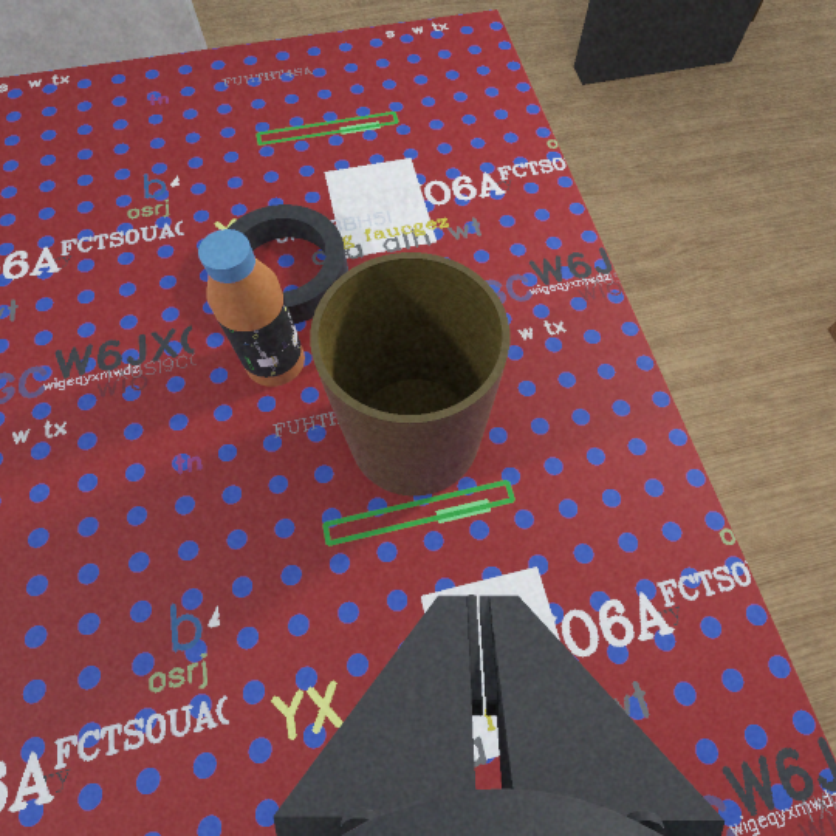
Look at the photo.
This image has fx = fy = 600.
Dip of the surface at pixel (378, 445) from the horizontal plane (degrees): 88°
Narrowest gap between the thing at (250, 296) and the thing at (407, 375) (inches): 2.0 inches
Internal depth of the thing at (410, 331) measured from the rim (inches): 5.4 inches
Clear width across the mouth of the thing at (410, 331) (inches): 3.9 inches
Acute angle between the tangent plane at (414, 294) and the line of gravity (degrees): 2°
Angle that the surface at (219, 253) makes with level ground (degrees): 0°
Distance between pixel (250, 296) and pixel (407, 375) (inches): 5.3 inches
